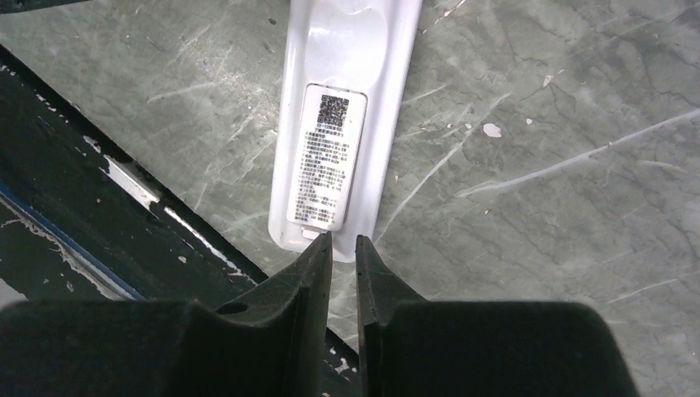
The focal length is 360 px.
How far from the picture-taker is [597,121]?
14.9 cm

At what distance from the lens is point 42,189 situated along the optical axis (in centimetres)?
19.3

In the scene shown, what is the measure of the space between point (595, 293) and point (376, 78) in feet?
0.489

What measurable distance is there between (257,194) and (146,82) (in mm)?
74

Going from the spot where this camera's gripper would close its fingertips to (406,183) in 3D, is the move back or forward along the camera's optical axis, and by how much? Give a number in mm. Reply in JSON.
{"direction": "forward", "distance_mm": 19}

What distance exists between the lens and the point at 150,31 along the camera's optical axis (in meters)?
0.160

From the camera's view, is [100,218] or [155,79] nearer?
[155,79]

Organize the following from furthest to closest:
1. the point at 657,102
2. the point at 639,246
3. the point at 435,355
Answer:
the point at 639,246 → the point at 657,102 → the point at 435,355

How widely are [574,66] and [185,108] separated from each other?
0.172 m

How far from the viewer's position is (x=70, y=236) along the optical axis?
20.0cm

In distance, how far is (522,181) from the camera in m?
0.161

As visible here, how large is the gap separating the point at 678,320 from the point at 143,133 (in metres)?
0.280

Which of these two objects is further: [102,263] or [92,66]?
[102,263]

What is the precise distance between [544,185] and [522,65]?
2.10 inches

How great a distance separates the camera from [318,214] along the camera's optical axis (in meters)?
0.147

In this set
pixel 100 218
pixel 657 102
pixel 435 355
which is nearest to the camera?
pixel 435 355

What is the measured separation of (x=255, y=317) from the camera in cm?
6.5

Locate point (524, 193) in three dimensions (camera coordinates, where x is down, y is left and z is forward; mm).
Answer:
(-2, -77, 163)

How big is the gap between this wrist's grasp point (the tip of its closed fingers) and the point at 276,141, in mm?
52

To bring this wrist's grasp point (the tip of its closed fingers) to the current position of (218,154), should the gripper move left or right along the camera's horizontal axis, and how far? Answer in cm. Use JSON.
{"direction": "left", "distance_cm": 6.2}

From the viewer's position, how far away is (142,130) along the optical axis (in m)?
0.176

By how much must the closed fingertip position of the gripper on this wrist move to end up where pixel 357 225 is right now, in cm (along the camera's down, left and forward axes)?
(-0.6, -0.6, 0.8)

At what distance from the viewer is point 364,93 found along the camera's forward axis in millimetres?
135

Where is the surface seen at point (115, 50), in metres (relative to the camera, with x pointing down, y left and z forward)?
(-0.068, 0.112, 0.164)

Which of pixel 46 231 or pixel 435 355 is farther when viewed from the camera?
pixel 46 231

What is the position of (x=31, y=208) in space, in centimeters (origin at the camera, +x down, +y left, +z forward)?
(0.7, 18.0, 19.6)

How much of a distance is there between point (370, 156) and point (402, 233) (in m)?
0.050
